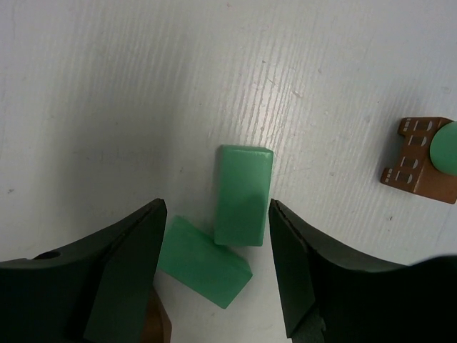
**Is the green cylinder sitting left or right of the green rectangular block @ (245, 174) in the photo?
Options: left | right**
right

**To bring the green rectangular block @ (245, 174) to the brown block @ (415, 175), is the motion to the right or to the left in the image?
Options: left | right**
right

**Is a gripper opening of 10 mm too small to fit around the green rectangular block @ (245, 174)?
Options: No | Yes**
Yes

